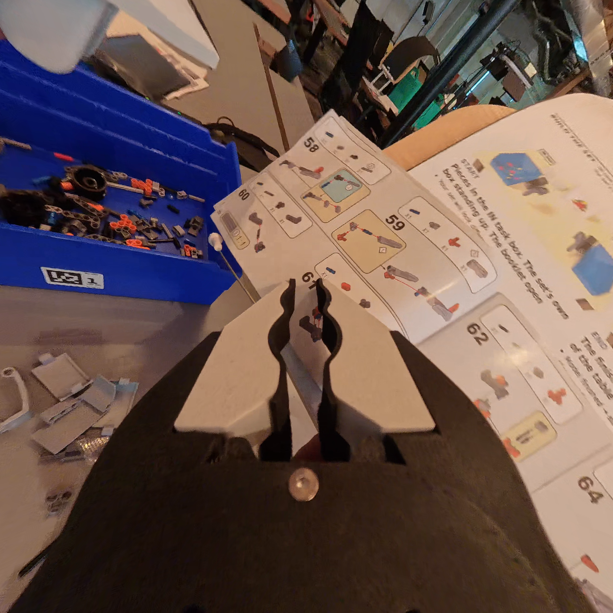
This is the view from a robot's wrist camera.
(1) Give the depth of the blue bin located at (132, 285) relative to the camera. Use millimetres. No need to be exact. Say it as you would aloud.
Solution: Two hundred fifty-seven millimetres.
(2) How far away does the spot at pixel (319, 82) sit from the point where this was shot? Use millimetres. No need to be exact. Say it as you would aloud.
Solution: Three thousand nine hundred eighty millimetres.
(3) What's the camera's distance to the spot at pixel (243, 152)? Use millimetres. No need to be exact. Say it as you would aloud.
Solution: Five hundred thirty-four millimetres.
